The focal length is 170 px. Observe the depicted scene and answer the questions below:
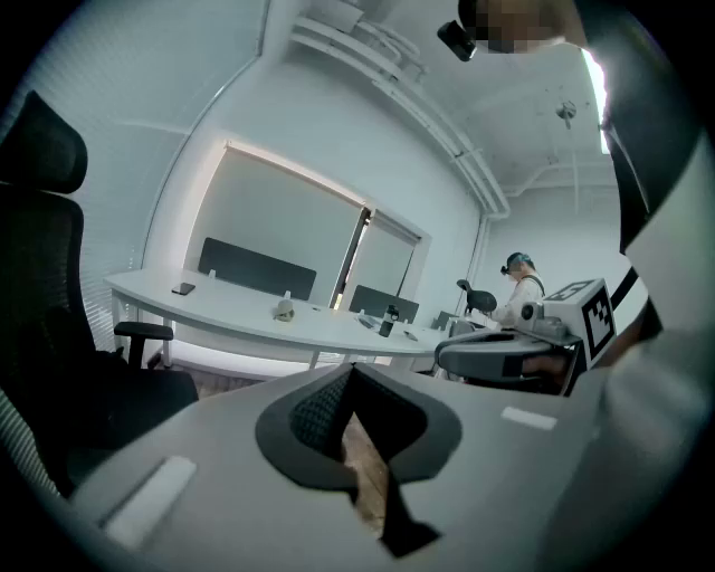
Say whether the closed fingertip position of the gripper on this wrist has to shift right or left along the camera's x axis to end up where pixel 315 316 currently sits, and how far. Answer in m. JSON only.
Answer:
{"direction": "left", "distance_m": 0.247}

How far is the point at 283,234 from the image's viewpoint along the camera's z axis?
1252 millimetres

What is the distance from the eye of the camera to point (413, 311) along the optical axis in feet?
5.694

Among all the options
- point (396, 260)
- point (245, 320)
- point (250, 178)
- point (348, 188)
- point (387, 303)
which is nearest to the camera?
point (245, 320)

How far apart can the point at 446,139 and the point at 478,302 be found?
1791mm

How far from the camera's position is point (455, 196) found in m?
1.937

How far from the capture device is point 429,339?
1.393 meters

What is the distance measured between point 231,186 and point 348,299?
141.6cm

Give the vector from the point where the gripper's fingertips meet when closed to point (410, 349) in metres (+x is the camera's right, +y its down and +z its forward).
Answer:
(0.341, 0.363, 0.883)

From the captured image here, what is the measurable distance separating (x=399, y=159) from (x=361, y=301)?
4.803ft

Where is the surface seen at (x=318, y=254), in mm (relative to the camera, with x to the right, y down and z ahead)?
(-306, -247, 1410)

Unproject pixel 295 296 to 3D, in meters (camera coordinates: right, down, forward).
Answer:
(-0.435, 0.100, 1.197)

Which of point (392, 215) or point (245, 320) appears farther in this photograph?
point (392, 215)

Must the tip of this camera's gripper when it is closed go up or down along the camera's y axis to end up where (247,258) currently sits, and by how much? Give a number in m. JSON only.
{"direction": "up", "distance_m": 0.216}

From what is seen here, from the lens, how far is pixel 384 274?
1826 mm

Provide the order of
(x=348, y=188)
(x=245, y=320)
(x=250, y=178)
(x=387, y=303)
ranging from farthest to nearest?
(x=387, y=303) > (x=348, y=188) > (x=250, y=178) > (x=245, y=320)

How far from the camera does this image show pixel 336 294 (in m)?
1.601

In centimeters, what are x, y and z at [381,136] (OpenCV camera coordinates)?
(25.9, -142.2, 133.0)

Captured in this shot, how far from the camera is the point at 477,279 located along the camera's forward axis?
2.382 metres

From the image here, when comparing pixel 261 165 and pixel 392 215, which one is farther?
pixel 392 215

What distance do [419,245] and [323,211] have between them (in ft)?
3.923

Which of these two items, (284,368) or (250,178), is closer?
(250,178)

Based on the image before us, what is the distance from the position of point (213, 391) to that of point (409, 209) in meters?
2.387

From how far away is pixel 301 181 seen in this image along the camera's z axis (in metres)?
1.232

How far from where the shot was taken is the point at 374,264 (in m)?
1.734

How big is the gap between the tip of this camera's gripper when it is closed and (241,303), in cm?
89.2

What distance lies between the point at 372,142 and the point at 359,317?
5.185 feet
